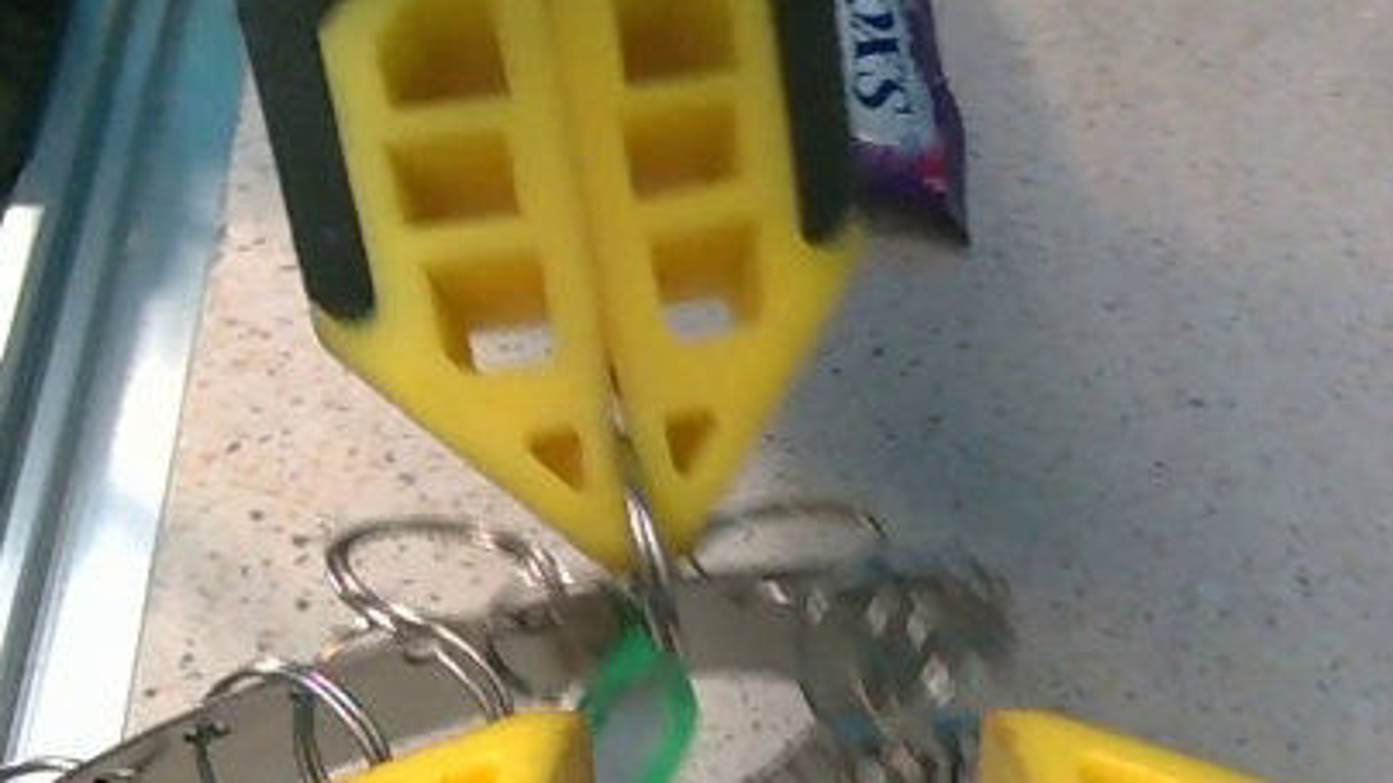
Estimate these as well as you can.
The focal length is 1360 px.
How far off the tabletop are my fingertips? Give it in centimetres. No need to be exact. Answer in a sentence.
The drop is 23 centimeters.
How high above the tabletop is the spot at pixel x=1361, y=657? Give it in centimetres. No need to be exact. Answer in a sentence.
It's 0 centimeters up.
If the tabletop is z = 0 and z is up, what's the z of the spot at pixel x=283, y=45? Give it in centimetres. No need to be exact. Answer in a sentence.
Its height is 24 centimeters.
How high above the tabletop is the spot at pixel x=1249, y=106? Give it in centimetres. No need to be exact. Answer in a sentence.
Its height is 0 centimeters.
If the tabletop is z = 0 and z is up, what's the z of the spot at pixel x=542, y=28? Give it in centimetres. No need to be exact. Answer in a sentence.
It's 24 centimeters up.
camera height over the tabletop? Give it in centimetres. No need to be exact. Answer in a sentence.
It's 32 centimeters up.
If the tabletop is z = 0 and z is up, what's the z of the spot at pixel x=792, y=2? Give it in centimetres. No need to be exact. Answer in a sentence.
It's 24 centimeters up.
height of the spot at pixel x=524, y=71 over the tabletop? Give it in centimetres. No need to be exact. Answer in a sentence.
Its height is 24 centimeters.
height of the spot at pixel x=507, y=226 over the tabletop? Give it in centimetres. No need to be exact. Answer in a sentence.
Its height is 23 centimeters.
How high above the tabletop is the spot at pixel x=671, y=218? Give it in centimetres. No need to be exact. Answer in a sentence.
It's 23 centimeters up.
